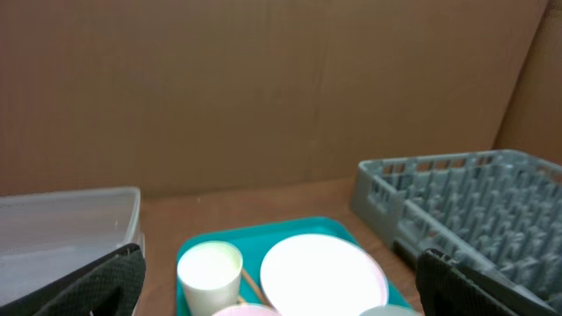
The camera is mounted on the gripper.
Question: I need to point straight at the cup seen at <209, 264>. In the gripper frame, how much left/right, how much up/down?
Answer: Aligning the claw with the cup seen at <209, 264> in gripper coordinates takes 9.2 cm left and 20.9 cm down.

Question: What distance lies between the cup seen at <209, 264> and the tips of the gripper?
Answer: approx 30.1 cm

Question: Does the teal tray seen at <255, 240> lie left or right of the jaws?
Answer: left

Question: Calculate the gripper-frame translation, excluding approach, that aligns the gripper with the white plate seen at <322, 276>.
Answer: I'd say 6.3 cm right and 28.9 cm down.

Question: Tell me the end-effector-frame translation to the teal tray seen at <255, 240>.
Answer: Move 5.0 cm left, 29.0 cm down and 33.2 cm forward.

